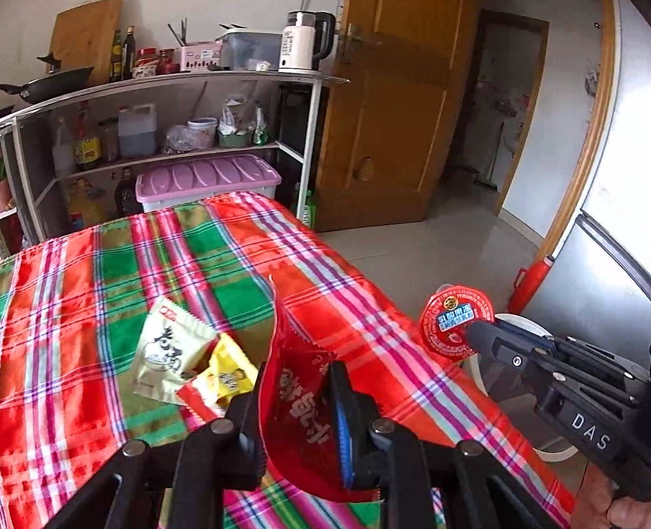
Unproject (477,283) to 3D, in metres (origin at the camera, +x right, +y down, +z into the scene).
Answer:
(0.770, 0.079, 1.340)

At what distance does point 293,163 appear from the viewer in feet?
3.864

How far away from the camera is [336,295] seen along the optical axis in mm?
285

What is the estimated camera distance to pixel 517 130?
2.785 meters

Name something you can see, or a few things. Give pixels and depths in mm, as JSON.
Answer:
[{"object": "crinkled red snack wrapper", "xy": [300, 395], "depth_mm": 103}]

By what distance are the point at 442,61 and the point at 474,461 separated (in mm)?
1585

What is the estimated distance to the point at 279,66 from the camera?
838 millimetres

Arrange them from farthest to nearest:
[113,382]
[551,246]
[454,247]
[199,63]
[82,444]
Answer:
[454,247] > [551,246] > [199,63] > [113,382] > [82,444]

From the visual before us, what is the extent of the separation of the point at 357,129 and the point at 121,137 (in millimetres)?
961

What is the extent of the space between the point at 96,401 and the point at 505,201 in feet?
9.303

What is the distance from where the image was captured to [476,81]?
7.882 ft

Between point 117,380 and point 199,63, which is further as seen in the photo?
point 199,63

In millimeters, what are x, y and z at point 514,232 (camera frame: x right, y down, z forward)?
(1626, -317, 2140)

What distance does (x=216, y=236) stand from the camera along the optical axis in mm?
339

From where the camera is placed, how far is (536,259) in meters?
1.096

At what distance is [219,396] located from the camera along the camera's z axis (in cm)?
15.6

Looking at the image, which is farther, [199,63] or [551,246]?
[551,246]

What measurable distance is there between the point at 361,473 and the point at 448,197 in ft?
8.524
